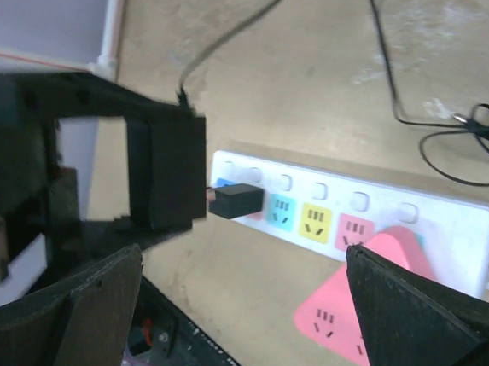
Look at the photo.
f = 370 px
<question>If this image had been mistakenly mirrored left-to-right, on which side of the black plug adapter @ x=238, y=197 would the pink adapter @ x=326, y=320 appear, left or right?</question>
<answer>Left</answer>
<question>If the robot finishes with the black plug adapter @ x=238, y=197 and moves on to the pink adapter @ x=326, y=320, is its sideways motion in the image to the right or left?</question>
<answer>Right</answer>
